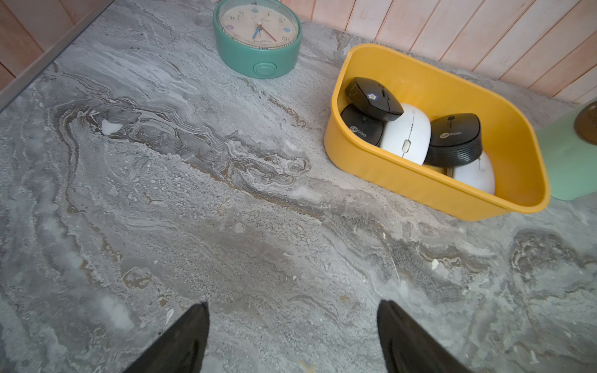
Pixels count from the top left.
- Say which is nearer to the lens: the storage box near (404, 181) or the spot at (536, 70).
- The storage box near (404, 181), I think.
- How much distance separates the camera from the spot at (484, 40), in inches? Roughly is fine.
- About 15 inches.
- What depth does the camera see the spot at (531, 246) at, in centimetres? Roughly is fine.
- It's about 26 centimetres away.
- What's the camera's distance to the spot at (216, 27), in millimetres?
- Depth: 272 millimetres.
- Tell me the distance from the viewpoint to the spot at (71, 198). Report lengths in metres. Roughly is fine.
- I'd say 0.19 metres.
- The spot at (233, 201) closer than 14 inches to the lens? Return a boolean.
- true
